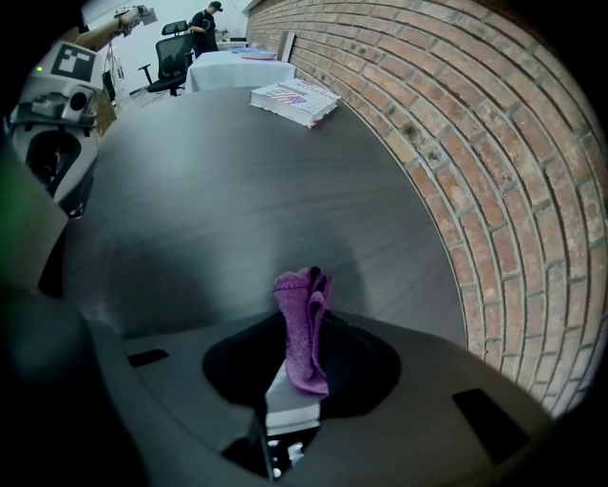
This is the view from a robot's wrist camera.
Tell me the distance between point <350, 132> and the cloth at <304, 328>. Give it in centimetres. 44.4
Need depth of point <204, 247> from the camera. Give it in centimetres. 14.9
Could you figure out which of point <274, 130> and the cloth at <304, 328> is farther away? point <274, 130>
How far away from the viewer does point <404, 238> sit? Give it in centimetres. 24.3
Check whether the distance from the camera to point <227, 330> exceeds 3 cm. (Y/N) Y
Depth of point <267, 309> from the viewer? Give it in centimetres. 14.7
